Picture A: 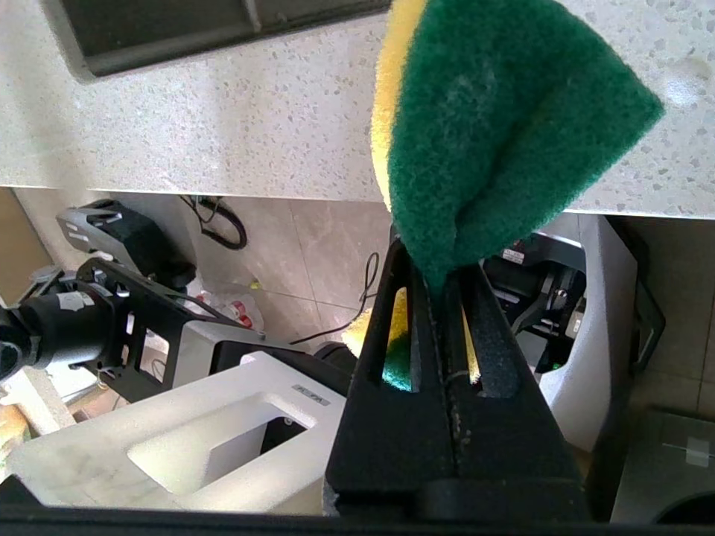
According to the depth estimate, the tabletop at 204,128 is 0.362 m from the camera.
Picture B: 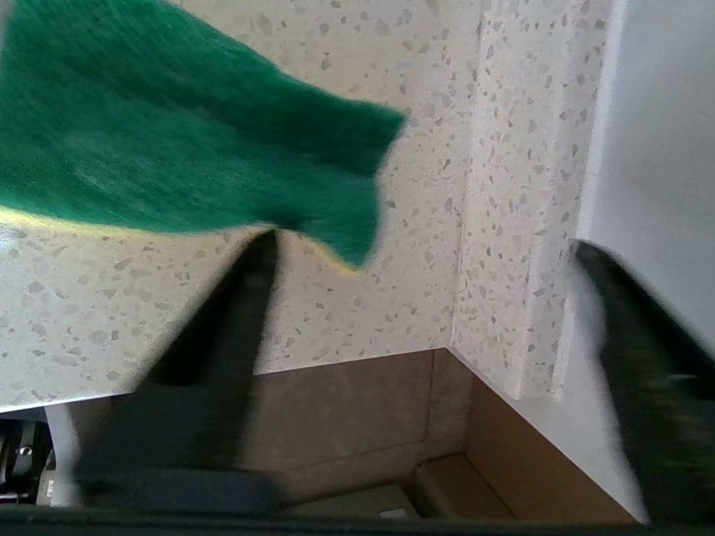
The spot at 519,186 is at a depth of 0.152 m.
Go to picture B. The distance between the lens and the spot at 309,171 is 0.145 m.
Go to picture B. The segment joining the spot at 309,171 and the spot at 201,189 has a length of 0.033 m.
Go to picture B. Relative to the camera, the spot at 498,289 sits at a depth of 0.164 m.
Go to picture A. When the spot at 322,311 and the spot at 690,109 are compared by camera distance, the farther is the spot at 322,311.
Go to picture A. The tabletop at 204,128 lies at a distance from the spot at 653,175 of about 0.297 m.
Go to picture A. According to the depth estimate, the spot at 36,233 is 2.960 m from the camera.
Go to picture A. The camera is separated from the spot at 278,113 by 0.312 m.
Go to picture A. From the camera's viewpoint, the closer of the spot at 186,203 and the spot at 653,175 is the spot at 653,175.
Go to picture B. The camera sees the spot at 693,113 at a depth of 0.127 m.
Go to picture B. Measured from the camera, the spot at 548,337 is 0.155 m away.
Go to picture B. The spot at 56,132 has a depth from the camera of 0.112 m.
